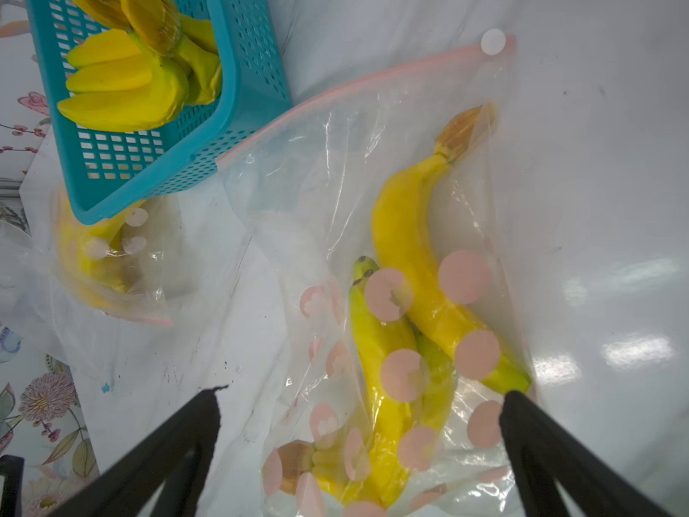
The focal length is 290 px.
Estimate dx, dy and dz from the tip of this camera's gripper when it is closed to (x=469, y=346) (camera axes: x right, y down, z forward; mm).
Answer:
(60, -4, 54)

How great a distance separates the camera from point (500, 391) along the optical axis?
0.503ft

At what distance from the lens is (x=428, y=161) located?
189mm

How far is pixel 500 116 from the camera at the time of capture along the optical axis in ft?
0.651

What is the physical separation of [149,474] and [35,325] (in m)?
0.906

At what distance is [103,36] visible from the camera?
297 millimetres

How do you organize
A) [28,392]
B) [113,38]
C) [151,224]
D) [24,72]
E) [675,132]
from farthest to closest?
[28,392]
[24,72]
[151,224]
[113,38]
[675,132]

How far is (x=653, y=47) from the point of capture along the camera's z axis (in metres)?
0.155

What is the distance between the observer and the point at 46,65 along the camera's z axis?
0.308 metres

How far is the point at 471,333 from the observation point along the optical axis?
5.91 inches

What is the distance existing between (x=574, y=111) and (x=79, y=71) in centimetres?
45.0

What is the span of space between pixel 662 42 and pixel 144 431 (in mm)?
739

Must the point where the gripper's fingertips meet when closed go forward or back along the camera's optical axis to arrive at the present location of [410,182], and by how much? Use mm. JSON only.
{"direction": "forward", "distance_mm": 88}

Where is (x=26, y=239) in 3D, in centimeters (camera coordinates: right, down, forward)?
(-75.5, -4.3, 73.0)

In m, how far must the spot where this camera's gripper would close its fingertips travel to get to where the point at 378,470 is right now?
0.098

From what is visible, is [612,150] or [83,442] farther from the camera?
[83,442]

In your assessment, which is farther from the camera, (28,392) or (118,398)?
(28,392)

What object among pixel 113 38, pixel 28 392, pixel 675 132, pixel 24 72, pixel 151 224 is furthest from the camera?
pixel 28 392

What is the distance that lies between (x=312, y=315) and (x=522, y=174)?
220mm

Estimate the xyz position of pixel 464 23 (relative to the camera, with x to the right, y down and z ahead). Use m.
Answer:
(0.089, -0.162, 0.203)

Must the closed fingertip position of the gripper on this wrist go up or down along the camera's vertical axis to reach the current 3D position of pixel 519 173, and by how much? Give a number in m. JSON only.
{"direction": "up", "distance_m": 0.103}

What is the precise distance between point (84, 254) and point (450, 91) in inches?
16.93

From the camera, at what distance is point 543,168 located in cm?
18.9

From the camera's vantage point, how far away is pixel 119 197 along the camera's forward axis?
26.5cm

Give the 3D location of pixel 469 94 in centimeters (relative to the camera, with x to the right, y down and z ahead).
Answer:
(9.4, -11.4, 20.7)

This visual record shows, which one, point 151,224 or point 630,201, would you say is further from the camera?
point 151,224

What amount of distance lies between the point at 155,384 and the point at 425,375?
0.482 m
